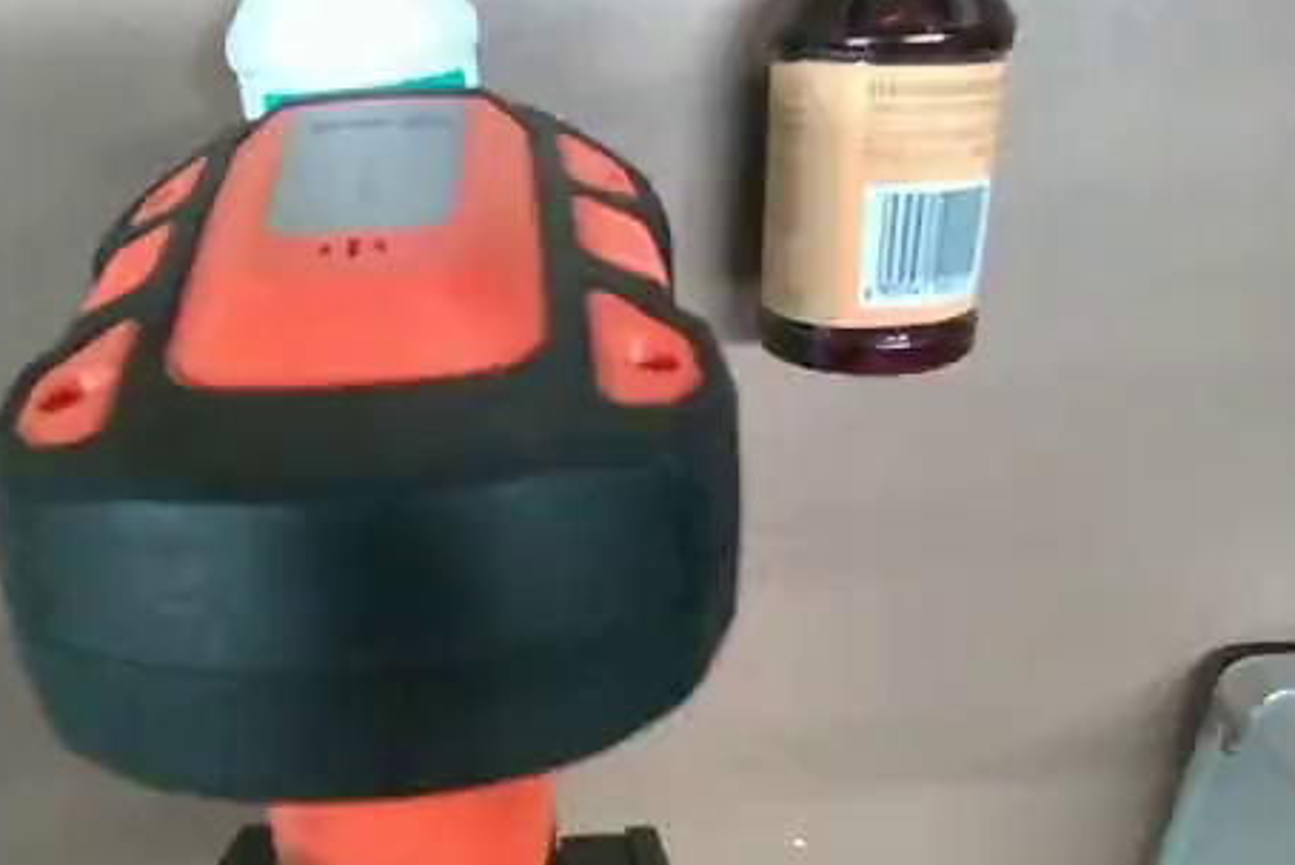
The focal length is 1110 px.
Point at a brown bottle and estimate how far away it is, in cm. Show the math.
Position in the image: (888, 67)
Opposite edges: (772, 89), (996, 114)
Size in pixels = sqrt((996 - 772)**2 + (114 - 89)**2) = 225 px
True size ~ 4.0 cm
Distance from the camera = focal length * true size / size in pixels = 1110 * 4.0 / 225 = 19.7 cm
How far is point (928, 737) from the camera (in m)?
0.32
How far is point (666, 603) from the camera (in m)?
0.08
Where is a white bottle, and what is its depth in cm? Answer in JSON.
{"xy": [349, 7], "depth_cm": 18.2}
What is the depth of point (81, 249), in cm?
23.7
